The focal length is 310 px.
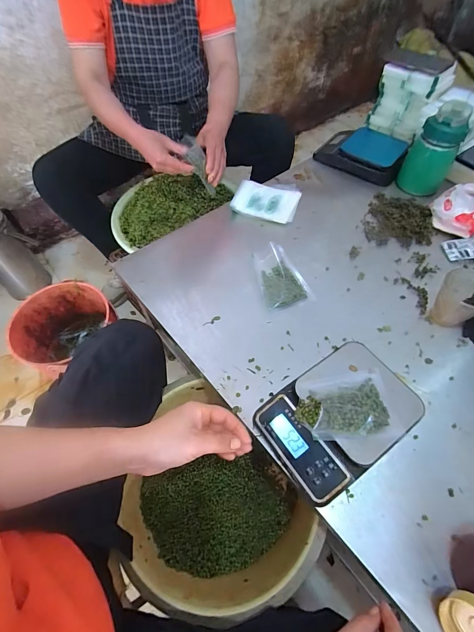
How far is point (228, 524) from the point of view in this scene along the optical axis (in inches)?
22.21

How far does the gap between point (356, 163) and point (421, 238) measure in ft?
0.933

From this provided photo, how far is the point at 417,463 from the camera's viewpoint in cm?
45.9

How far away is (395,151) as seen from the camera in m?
0.831

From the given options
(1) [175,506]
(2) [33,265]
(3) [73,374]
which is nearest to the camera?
(3) [73,374]

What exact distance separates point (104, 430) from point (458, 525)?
1.548 feet

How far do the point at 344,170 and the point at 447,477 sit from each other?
2.461ft

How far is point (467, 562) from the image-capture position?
37.5cm

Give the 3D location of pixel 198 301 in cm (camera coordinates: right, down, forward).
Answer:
(-7.6, -2.9, 61.5)

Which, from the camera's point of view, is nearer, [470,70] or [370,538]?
[370,538]

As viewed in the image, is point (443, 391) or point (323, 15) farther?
point (323, 15)

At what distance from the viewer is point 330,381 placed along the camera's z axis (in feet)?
1.457

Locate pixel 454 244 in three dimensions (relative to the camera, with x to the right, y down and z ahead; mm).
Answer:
(484, -158, 694)

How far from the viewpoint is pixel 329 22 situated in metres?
1.526

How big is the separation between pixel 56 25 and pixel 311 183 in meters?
0.829

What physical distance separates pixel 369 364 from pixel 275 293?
219 millimetres

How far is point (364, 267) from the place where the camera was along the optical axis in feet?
2.190

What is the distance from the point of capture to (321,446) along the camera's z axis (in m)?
0.441

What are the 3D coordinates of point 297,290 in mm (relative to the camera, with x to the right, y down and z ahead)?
(119, -51, 619)

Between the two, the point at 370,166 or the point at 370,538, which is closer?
the point at 370,538

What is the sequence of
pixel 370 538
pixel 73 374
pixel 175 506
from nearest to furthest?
pixel 370 538 → pixel 73 374 → pixel 175 506

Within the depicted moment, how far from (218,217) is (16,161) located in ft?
2.571

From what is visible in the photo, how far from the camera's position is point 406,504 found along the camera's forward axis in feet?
1.408
